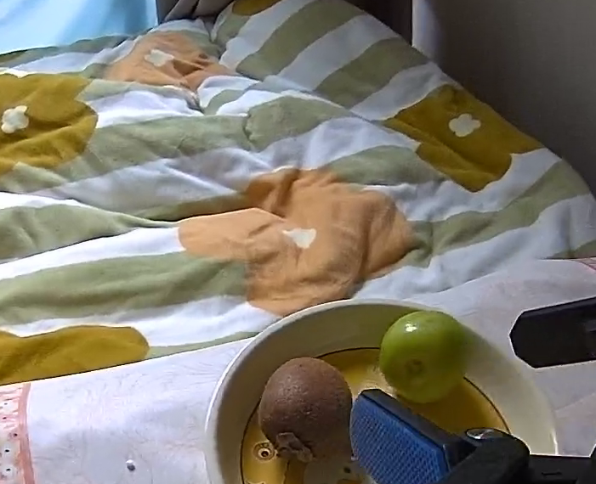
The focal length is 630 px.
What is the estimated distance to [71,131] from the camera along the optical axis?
34.05 inches

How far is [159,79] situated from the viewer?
1.065 meters

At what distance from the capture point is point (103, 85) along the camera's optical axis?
926 millimetres

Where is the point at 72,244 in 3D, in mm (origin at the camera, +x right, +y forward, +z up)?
(-279, 754, -2)

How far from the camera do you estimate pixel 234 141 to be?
89.0 centimetres

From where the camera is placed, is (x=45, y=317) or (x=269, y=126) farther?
(x=269, y=126)

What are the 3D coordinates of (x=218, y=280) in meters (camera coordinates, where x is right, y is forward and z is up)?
(-0.088, 0.706, -0.043)

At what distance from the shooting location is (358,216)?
2.634 ft

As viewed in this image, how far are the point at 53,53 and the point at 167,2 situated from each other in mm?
291

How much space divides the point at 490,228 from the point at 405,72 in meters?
0.402

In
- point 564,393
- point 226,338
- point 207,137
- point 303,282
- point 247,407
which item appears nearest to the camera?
point 247,407

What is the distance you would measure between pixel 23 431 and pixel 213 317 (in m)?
0.337

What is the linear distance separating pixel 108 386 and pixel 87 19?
1.252 meters

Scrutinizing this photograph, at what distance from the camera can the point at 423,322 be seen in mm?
368

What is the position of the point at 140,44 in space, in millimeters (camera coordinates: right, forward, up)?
(-297, 1175, 390)

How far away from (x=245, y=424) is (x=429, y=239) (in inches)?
19.98

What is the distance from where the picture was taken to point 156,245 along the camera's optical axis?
73.6cm

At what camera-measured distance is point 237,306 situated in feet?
2.267

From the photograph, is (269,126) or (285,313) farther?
(269,126)

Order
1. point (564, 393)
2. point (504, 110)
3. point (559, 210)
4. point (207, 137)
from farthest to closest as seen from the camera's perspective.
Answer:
point (504, 110) > point (207, 137) > point (559, 210) > point (564, 393)

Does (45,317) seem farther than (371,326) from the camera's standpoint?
Yes

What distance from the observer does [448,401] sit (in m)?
0.380

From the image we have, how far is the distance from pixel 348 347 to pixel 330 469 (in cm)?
8.9
